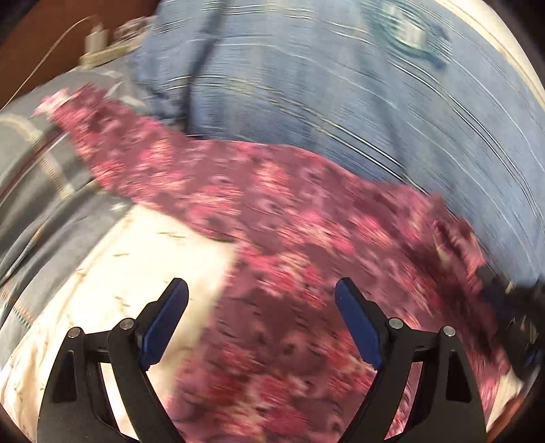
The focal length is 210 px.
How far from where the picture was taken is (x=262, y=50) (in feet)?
0.696

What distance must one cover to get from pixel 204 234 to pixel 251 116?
7.39 inches

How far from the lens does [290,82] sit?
227 mm

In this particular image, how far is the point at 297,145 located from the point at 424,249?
208 millimetres

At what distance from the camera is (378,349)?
57 millimetres

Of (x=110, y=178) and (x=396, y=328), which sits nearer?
(x=396, y=328)

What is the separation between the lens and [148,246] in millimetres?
149

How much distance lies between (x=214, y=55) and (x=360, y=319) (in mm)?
348

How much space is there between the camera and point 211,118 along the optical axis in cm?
27.9

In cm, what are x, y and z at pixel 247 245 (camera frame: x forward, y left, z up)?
(16.0, 1.3, -1.6)

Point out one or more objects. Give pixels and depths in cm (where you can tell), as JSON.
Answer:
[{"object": "large blue striped quilt", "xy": [324, 89], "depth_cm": 21.8}, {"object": "white charger", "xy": [97, 39]}, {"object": "cream sheet", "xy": [136, 245], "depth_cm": 14.7}, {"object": "grey patterned blanket", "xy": [37, 191]}, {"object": "maroon floral garment", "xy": [273, 218], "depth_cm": 18.1}]

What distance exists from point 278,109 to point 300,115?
0.031 metres

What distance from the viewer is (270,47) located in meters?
0.206

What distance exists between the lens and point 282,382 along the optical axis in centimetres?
9.7

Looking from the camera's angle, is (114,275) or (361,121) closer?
(114,275)

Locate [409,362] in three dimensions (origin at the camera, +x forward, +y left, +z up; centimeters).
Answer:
(4.5, -4.8, -4.5)

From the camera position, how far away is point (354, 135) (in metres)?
0.234

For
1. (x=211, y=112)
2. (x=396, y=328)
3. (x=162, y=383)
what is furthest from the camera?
(x=211, y=112)
